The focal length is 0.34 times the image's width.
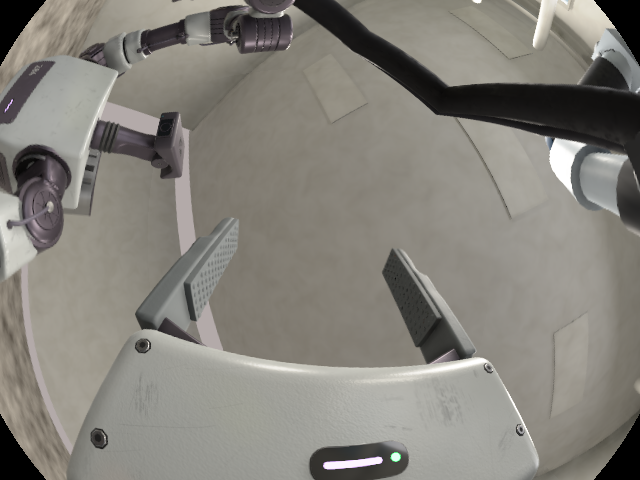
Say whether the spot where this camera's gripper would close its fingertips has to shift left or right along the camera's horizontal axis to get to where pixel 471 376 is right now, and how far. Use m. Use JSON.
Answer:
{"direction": "right", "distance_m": 0.046}

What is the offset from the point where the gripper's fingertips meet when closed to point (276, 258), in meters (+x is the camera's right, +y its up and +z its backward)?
(-0.594, -0.248, -2.820)

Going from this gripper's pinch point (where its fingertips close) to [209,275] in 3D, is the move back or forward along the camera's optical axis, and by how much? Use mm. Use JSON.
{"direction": "back", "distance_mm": 53}

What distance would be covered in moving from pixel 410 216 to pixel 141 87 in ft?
18.06

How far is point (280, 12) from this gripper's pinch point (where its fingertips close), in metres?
0.35

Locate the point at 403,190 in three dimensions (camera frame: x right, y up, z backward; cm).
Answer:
(89.4, 53.0, -219.3)

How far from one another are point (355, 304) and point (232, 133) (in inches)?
145.81

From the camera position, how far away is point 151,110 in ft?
10.94

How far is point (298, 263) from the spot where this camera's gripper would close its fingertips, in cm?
267.4

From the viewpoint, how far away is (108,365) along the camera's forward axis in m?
2.03

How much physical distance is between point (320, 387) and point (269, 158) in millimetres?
3426

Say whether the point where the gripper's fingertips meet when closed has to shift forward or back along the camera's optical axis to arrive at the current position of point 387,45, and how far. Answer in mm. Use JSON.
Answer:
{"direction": "forward", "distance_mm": 535}

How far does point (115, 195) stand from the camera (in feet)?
10.51

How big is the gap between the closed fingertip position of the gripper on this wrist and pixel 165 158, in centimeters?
41.0

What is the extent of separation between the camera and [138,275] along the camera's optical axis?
3282 millimetres

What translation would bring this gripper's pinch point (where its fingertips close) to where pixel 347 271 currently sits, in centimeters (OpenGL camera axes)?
(31.6, -35.3, -232.2)

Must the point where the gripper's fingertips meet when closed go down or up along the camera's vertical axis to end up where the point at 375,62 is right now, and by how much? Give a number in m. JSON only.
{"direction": "up", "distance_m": 0.831}

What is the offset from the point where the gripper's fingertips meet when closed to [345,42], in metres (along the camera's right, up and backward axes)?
(0.123, 0.931, -0.583)

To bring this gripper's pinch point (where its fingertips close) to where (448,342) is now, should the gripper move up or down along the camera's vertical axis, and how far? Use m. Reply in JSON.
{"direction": "down", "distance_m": 0.040}

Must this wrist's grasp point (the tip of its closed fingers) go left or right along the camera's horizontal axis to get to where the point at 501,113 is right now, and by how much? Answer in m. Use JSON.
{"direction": "right", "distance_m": 0.628}
